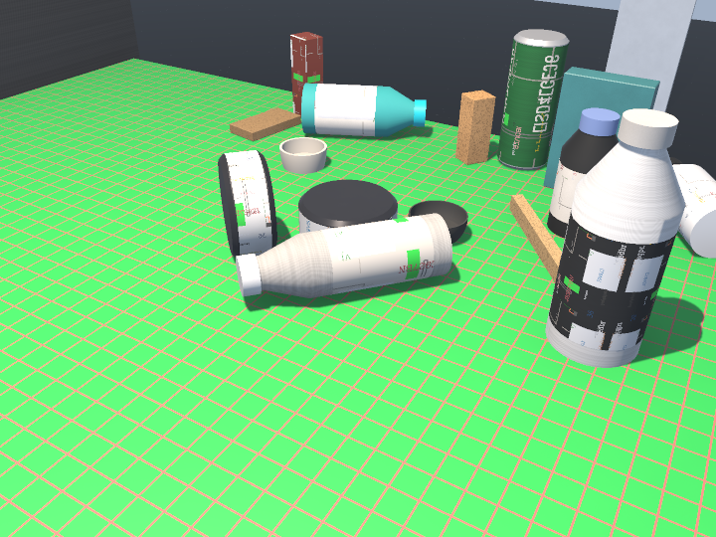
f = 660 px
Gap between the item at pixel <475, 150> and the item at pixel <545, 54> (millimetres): 11
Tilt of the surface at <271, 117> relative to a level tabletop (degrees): 0
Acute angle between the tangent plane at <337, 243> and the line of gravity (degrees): 65
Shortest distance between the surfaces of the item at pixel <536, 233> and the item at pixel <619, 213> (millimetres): 36
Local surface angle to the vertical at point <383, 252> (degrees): 35
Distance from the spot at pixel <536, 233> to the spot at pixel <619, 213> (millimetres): 176
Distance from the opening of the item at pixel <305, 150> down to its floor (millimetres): 16
